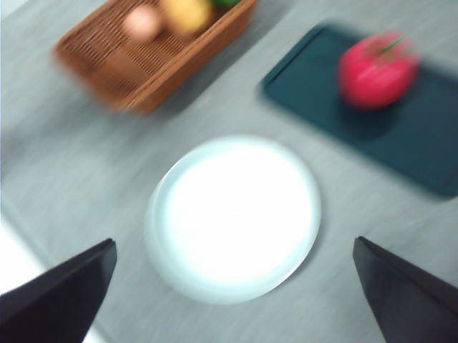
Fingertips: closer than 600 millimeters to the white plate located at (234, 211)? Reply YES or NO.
YES
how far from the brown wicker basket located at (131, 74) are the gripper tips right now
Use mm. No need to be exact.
Something like 433 millimeters.
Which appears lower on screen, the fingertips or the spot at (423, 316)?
The spot at (423, 316) is lower in the image.
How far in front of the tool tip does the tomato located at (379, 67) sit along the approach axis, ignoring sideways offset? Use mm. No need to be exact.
The tomato located at (379, 67) is 253 millimeters ahead.
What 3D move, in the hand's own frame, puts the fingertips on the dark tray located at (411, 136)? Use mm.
In the tool frame, the offset from the fingertips to the dark tray located at (411, 136) is 199 millimeters to the right, 24 millimeters down and 252 millimeters forward.
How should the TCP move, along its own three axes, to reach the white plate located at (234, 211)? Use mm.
Go 1 millimeter to the left, 104 millimeters down and 222 millimeters forward.
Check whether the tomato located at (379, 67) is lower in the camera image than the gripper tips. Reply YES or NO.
NO.
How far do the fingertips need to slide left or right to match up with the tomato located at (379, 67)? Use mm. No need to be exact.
Estimate: 152 millimeters to the right.
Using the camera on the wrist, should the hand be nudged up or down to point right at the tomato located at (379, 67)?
The gripper should go up.
